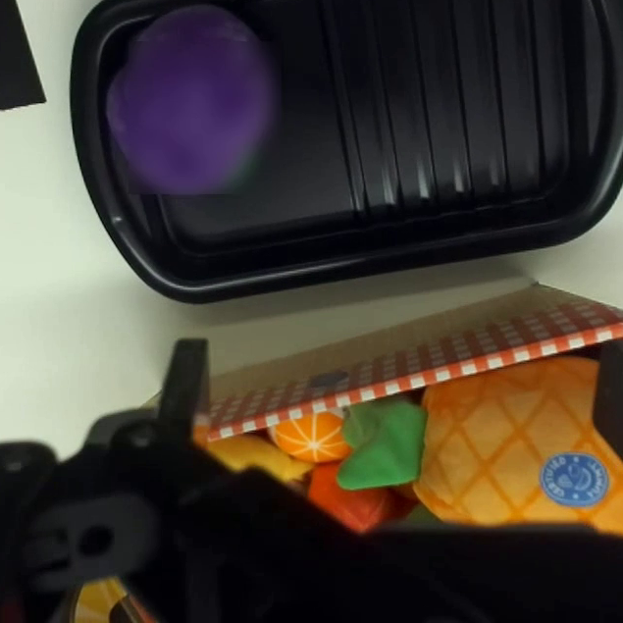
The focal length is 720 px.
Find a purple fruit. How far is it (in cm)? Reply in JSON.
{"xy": [192, 94], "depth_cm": 29.4}
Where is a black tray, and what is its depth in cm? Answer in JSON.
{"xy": [445, 25], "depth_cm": 33.4}
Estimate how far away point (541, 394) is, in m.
0.281
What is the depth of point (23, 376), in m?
0.435
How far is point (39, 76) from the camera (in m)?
0.367
